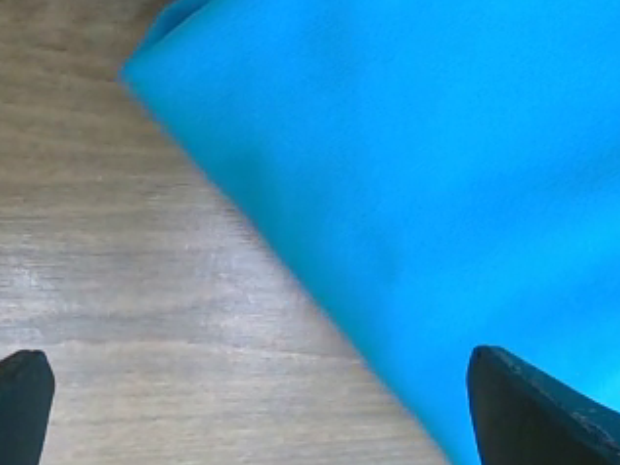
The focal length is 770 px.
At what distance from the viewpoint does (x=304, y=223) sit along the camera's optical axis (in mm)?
191

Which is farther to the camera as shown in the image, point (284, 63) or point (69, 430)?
point (69, 430)

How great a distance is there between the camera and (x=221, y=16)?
169 millimetres

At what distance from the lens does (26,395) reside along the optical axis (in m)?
0.129

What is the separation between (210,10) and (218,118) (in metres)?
0.024

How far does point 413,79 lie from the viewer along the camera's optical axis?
0.191 m

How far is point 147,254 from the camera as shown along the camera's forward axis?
21.0 centimetres

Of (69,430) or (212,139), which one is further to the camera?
(69,430)

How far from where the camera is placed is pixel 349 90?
0.185 m

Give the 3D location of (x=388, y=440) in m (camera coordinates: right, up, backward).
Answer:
(0.027, -0.073, -0.265)

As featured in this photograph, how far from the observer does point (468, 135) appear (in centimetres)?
20.1

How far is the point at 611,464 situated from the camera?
0.089 m

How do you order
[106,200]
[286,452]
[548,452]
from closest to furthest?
[548,452] < [106,200] < [286,452]

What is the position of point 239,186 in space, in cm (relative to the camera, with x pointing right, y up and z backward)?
(-1.8, 1.2, -18.8)

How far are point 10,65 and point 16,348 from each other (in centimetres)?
7.6

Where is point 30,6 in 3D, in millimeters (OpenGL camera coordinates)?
(-67, 54, -180)

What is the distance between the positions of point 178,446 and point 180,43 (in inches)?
5.01

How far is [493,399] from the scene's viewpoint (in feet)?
0.437

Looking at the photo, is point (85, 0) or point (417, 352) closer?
point (85, 0)

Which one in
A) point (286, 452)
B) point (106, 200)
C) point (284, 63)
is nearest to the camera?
point (284, 63)

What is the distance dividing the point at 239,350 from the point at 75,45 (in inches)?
3.95

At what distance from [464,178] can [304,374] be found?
0.082m

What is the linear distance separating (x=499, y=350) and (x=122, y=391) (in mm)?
124
